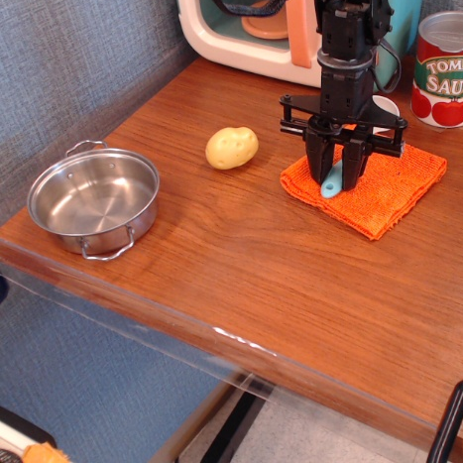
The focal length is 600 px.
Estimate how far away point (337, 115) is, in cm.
45.4
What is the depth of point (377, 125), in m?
0.450
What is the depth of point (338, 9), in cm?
40.9
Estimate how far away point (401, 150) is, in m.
0.463
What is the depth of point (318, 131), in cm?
47.0
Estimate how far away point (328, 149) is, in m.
0.493
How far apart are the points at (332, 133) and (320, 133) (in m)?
0.010
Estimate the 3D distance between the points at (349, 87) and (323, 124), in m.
0.049
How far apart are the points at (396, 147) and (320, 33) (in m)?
0.101
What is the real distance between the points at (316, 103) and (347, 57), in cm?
5.6
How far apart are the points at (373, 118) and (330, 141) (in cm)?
4.2
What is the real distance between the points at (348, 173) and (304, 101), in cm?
6.6
